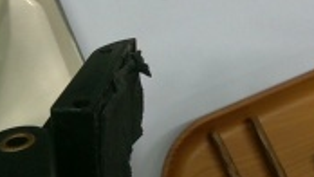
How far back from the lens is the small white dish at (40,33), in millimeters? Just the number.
218

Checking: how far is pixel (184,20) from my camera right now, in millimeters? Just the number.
224

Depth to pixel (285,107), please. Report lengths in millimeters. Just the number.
192

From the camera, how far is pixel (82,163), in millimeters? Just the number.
77

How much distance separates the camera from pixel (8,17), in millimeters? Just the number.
166

